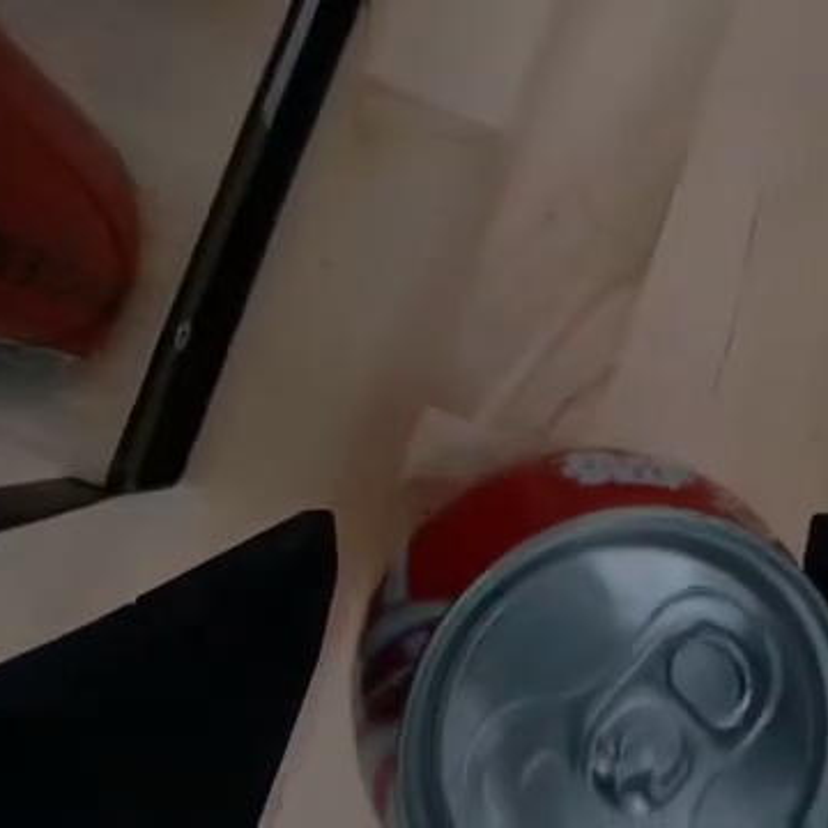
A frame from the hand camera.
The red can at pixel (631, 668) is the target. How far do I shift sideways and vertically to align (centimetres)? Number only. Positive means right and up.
+0.5, -0.4

